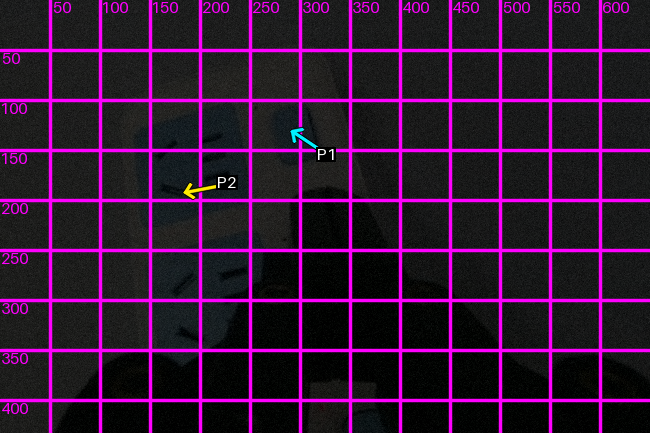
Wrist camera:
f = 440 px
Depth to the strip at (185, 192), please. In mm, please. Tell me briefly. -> Looks like 128 millimeters.
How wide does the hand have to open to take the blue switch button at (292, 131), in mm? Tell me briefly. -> Around 11 millimeters, I'd say.
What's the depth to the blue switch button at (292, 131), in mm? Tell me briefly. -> Roughly 126 millimeters from the viewpoint.
